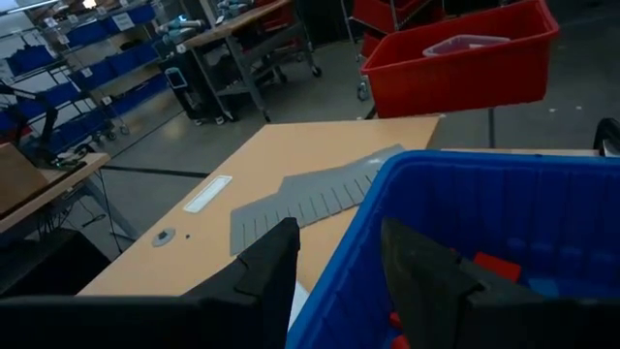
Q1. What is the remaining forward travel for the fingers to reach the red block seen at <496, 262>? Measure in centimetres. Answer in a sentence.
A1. Along the gripper's pointing direction, the red block seen at <496, 262> lies ahead of the fingertips by 28.4 cm.

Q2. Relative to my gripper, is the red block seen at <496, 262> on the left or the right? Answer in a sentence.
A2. To grasp the red block seen at <496, 262>, the jaws have to slide right.

